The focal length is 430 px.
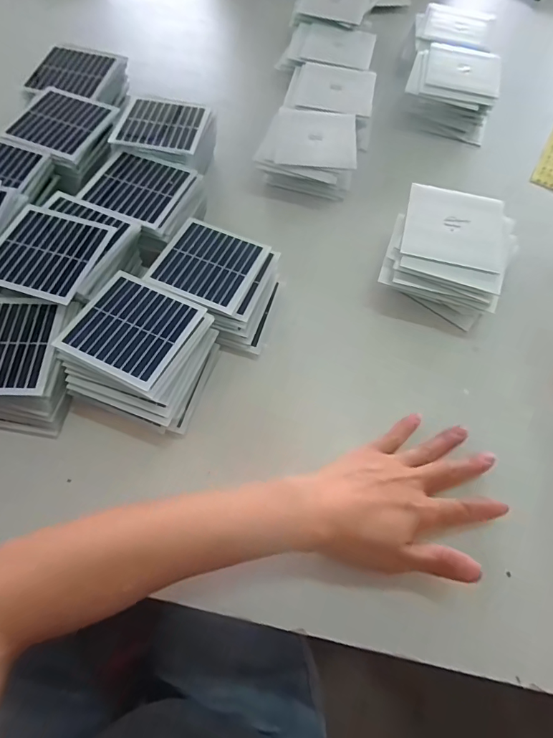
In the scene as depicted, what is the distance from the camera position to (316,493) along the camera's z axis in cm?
28.1

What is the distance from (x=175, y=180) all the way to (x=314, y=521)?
0.358 meters

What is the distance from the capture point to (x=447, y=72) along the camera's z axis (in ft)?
1.749

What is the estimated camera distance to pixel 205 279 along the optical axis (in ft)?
1.296

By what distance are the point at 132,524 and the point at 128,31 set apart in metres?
0.742

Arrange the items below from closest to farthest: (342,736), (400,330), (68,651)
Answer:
(400,330)
(68,651)
(342,736)

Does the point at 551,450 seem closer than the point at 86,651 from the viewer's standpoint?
Yes

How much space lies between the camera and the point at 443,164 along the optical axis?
0.531 m

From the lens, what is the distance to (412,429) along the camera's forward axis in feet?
1.191

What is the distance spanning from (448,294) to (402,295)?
0.052 metres

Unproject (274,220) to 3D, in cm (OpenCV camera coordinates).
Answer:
(-0.2, -16.7, 47.8)

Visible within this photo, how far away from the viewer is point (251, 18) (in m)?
0.708

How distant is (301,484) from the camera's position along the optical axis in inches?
11.21

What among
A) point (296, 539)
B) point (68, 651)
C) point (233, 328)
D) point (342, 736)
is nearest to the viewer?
point (296, 539)

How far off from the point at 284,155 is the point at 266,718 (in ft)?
1.899

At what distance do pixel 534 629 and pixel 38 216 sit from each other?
532mm

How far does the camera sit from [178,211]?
1.387ft

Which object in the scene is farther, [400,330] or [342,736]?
[342,736]

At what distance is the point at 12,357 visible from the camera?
336mm

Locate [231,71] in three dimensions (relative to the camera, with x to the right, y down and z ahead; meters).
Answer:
(-0.070, -0.456, 0.654)

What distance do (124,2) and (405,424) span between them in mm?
796

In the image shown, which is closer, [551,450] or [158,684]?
[551,450]

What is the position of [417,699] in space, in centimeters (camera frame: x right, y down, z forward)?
(27.9, 65.3, 84.3)
